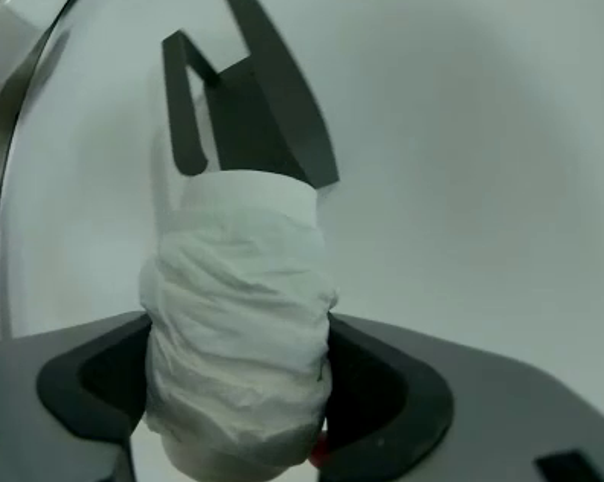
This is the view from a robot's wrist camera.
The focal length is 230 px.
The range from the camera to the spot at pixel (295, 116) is 10.5 centimeters.
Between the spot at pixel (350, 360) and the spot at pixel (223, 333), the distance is 4.1 centimeters.
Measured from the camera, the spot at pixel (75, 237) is 24.4 centimeters away.
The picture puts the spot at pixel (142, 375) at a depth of 6.6 centimeters.
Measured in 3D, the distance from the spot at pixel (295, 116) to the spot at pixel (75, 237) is 37.0 centimeters.
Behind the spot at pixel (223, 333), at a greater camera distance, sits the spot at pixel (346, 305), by 10.9 centimeters.
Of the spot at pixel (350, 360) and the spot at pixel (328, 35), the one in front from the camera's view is the spot at pixel (350, 360).
